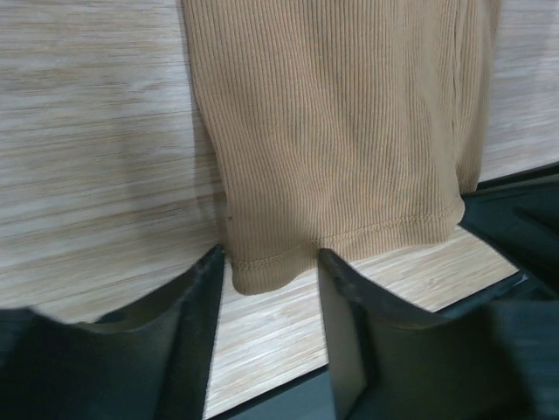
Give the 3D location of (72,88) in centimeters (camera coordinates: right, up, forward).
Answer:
(-6.5, 3.9, 10.7)

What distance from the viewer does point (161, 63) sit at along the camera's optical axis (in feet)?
0.380

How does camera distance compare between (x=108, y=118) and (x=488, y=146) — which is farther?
(x=488, y=146)

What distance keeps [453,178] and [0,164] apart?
0.597 ft

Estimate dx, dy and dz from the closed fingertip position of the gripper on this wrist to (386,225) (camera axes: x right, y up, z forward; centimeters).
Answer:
(5.3, 1.2, 1.1)

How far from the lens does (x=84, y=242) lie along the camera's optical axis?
12.5 cm

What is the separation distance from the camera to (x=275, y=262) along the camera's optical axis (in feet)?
0.469

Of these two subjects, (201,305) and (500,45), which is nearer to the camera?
(201,305)

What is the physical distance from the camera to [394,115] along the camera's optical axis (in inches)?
5.56

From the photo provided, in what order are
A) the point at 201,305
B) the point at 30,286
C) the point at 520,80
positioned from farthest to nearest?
the point at 520,80 > the point at 30,286 > the point at 201,305

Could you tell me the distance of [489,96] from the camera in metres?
0.199

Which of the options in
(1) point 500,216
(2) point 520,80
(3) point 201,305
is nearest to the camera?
(3) point 201,305

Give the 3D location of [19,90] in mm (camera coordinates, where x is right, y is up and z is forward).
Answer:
(-78, 36, 101)

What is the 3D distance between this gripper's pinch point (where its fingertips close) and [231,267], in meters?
0.022

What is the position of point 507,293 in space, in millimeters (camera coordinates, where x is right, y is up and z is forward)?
(197, -71, 294)

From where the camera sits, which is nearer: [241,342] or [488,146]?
[241,342]

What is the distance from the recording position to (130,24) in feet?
0.354

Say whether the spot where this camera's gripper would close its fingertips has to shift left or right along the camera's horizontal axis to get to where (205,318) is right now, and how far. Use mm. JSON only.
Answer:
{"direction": "left", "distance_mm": 20}

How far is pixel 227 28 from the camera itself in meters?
0.115

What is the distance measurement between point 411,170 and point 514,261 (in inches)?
2.88

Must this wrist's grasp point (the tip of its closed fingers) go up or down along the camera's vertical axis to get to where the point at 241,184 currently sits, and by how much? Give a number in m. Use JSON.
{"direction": "up", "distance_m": 0.029}

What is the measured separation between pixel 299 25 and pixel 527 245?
14.7 cm

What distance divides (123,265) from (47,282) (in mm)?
26

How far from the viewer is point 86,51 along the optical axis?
0.105m

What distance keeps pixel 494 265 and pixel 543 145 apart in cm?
9.7

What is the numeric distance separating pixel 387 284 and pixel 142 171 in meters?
0.162

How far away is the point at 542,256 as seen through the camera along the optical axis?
0.162m
